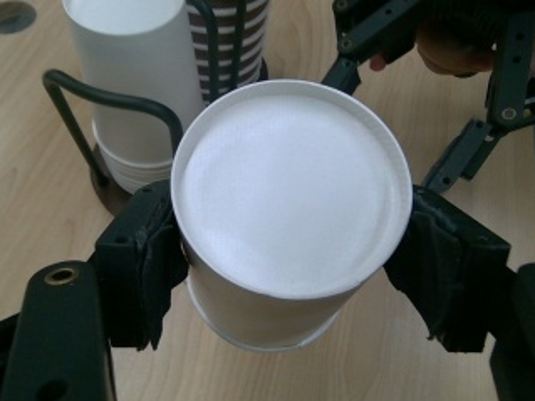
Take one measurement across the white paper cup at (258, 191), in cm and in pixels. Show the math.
True size: about 5.3 cm
Edges: (187, 129), (363, 282)
Size in pixels = sqrt((363 - 187)^2 + (282 - 129)^2) = 233 px
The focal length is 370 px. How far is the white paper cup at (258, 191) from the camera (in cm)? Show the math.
Distance = focal length * true size / size in pixels = 370 * 5.3 / 233 = 8.4 cm
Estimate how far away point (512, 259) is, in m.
0.28
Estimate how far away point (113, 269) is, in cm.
7.2
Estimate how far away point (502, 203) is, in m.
0.30
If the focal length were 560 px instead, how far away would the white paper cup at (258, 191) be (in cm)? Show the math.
Distance = focal length * true size / size in pixels = 560 * 5.3 / 233 = 12.7 cm
